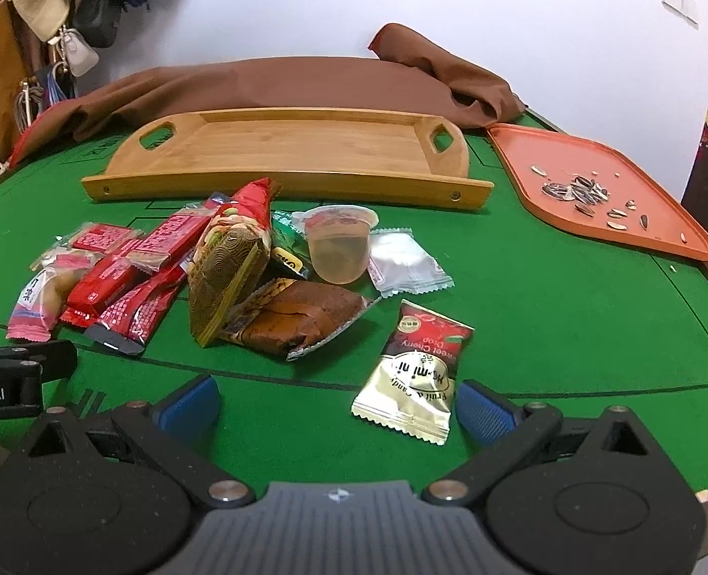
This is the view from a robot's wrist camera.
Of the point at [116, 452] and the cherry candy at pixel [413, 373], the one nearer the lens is the point at [116, 452].
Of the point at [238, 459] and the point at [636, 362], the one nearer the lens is the point at [238, 459].
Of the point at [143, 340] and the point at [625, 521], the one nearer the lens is the point at [625, 521].
